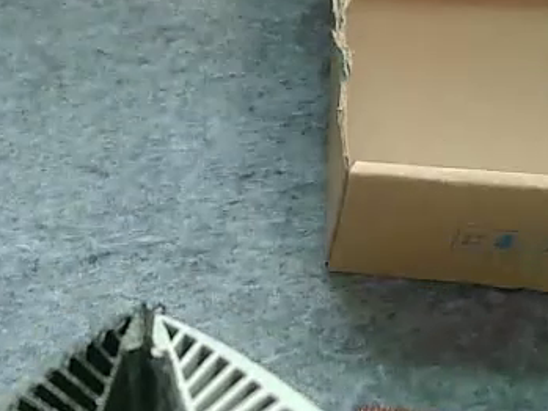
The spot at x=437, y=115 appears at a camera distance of 0.262 meters.
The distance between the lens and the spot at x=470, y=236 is 0.201 meters.
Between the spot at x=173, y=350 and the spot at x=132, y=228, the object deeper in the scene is the spot at x=132, y=228.
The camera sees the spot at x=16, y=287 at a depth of 0.216 meters.
